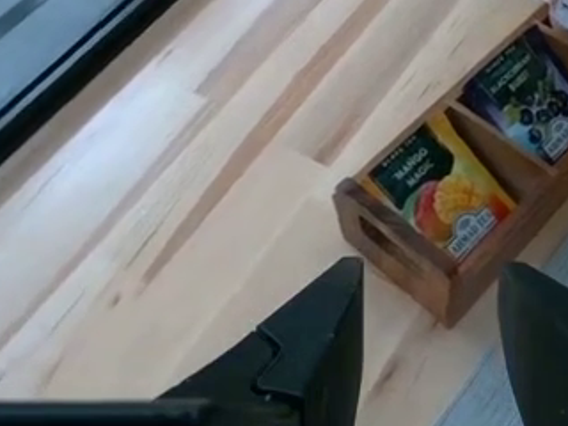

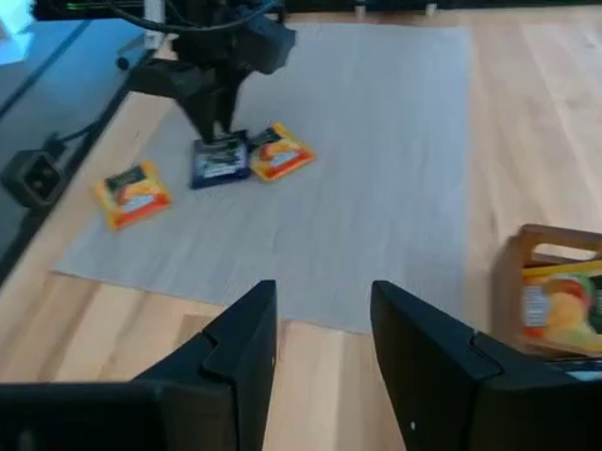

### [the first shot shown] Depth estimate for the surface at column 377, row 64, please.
around 380 mm

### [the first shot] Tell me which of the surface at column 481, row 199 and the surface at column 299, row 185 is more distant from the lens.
the surface at column 299, row 185

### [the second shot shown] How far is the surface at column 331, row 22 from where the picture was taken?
around 636 mm

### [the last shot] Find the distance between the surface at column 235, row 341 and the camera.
around 70 mm

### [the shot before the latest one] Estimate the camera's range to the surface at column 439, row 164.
around 288 mm

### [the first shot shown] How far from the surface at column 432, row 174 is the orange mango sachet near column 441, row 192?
around 10 mm

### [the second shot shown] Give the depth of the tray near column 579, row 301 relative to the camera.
around 273 mm

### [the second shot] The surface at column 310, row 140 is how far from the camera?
around 461 mm

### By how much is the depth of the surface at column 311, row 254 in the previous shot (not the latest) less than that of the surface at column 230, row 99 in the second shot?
109 mm

